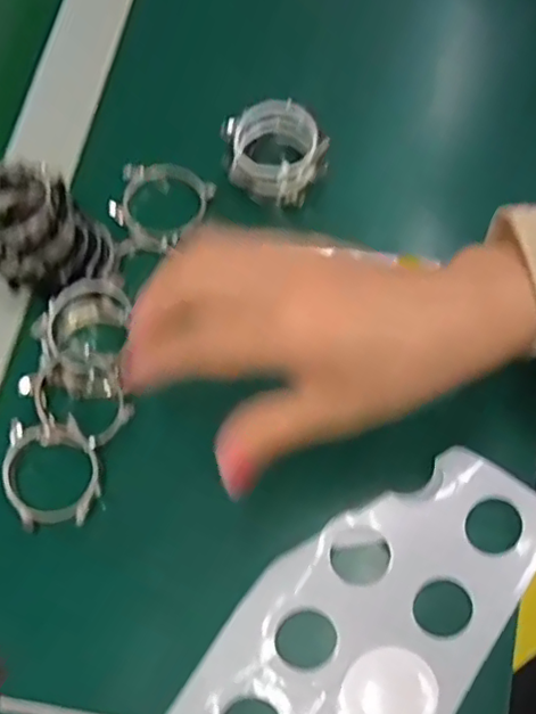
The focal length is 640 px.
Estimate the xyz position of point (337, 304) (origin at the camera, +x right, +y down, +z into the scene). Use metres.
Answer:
(0.027, -0.017, 0.248)

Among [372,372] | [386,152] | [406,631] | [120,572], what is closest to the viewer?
[372,372]

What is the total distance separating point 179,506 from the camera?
0.35m

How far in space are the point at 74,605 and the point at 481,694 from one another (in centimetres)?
20.5

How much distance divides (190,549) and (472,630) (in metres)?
0.16

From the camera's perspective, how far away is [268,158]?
0.42 metres

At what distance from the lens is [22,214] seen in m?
0.38

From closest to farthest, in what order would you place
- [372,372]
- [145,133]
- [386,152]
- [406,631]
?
1. [372,372]
2. [406,631]
3. [386,152]
4. [145,133]

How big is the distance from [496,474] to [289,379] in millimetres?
115

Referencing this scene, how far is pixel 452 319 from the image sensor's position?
9.94 inches

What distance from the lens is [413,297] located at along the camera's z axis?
25.7 cm

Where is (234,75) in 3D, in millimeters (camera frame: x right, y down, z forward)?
(-26, -281, 784)

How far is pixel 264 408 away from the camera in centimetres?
25.5

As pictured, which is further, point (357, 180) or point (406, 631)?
point (357, 180)

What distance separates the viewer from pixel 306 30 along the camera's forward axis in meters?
0.71

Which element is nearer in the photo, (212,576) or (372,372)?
(372,372)

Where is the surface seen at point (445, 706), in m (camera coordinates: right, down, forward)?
(0.079, 0.158, 0.257)

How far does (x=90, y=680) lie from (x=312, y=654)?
111 mm

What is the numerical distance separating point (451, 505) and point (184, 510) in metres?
0.14

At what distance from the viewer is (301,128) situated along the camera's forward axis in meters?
0.40

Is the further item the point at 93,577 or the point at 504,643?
the point at 93,577

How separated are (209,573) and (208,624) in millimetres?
27

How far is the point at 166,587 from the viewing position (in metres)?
0.34
